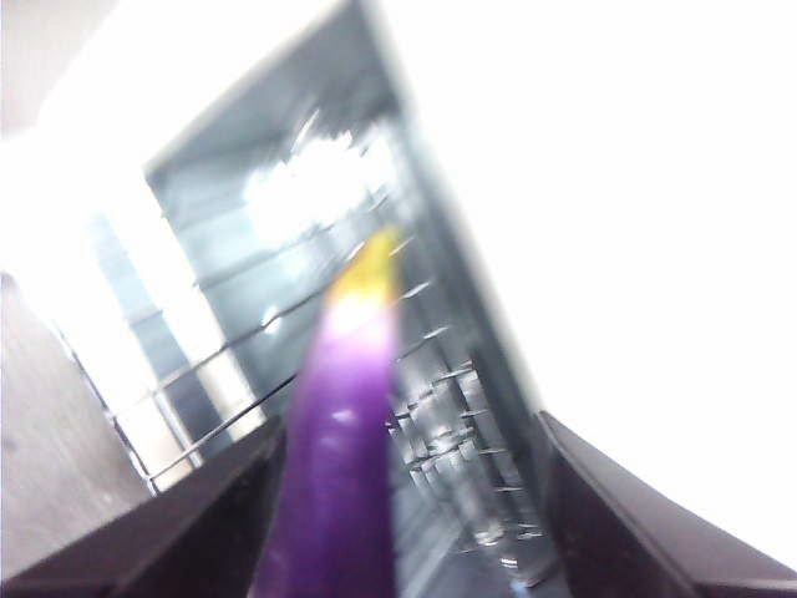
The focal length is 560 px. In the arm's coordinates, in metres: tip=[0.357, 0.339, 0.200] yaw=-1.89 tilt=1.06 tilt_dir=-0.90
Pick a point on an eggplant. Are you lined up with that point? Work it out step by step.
Eggplant: at (334, 462)
Going straight down, the gripper lands at: (114, 493)
Error right in the image ≈ 0.023 m
Error up in the image ≈ 0.002 m
Image right, in the arm's axes = (cos(yaw), sin(yaw)) = (cos(-1.89), sin(-1.89)) = (-0.314, -0.949)
Image up, in the arm's axes = (-sin(yaw), cos(yaw)) = (0.949, -0.314)
Move = error right · image right + error up · image up = 0.023 · (-0.314, -0.949) + 0.002 · (0.949, -0.314) = (-0.005, -0.022) m
Target = tip + move = (0.357, 0.339) + (-0.005, -0.022) = (0.352, 0.317) m
Distance to move = √((-0.005)² + (-0.022)²) = 0.023 m
Lined up (within 0.02 m)? 0.023 ≥ 0.02, so no
